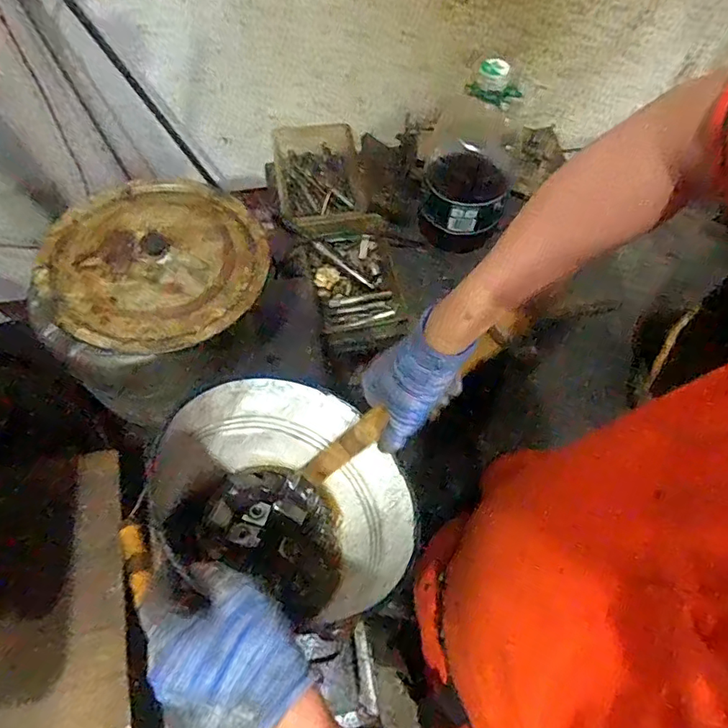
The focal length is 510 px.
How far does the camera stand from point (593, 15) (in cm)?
113.0

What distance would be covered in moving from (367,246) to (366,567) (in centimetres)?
70.1

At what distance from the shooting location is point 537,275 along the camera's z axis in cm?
36.5

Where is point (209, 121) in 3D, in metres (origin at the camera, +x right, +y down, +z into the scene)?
(-0.366, -0.576, 1.211)

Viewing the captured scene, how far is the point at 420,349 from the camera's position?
1.339 feet

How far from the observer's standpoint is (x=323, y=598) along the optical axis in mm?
523

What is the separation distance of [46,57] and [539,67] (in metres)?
1.055

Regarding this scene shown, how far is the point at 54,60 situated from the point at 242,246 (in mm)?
672

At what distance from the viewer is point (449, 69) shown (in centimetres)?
117.2

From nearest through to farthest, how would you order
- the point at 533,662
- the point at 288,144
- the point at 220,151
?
the point at 533,662 < the point at 288,144 < the point at 220,151

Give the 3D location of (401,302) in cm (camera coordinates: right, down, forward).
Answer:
(7.4, -12.1, 100.2)

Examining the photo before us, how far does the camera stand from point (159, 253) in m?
0.594

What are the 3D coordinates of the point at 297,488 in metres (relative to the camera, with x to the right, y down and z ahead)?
(-0.074, 0.138, 0.568)

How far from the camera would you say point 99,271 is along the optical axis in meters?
0.581

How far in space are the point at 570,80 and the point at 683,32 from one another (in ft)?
0.935

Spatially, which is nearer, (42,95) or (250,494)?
(250,494)

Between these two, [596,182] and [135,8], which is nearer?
[596,182]

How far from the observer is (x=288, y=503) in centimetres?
55.8

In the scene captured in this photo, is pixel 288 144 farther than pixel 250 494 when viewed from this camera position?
Yes

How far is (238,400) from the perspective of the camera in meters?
0.516

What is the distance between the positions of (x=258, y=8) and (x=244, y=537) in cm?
97.6

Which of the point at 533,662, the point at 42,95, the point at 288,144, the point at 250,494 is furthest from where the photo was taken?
the point at 288,144

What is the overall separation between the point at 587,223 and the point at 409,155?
0.858 m
